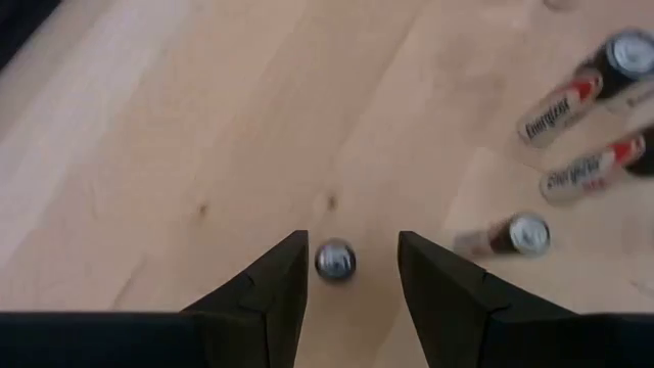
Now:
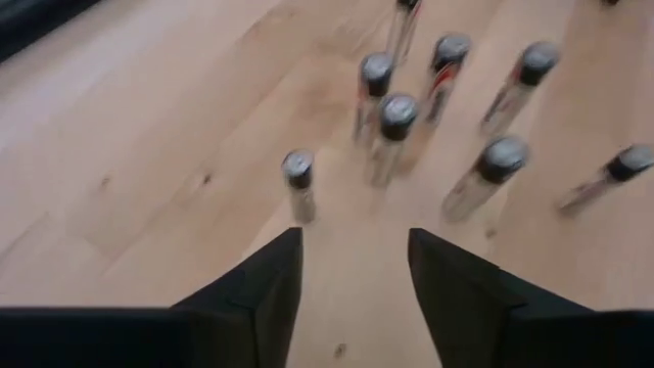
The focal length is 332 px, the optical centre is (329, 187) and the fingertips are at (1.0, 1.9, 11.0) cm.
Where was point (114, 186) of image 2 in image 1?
[214, 216]
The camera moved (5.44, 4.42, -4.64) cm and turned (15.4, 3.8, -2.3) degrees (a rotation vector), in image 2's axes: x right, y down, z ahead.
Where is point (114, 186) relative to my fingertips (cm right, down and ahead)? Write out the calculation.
In image 1: (214, 216)
Lens distortion: small
Without the rotation = (214, 216) rotated by (-15.4, -3.8, 2.3) degrees = (177, 307)
Shift in y = 307 − 186 = 121 px
Pixels from centre = 307 − 187 = 120 px
Depth = (focal length × move down − pixels from centre × move ahead) ÷ shift = (332 × 4.42 − 120 × (-4.64)) ÷ 121 = (1467.44 − (-556.8)) ÷ 121 = 2024.24 ÷ 121 = 16.7 cm
Right of the camera = (x − centre x) × depth ÷ focal length = (114 − 329) × 16.7 ÷ 332 = -10.8 cm
Down from the camera = (y − centre y) × depth ÷ focal length = (186 − 187) × 16.7 ÷ 332 = -0.1 cm
From the fingertips = (right, down, depth) − fingertips = (-10.8, -0.1, 16.7) − (1.0, 1.9, 11.0) = (-11.8, -2.0, 5.7) cm
Between the fingers? no
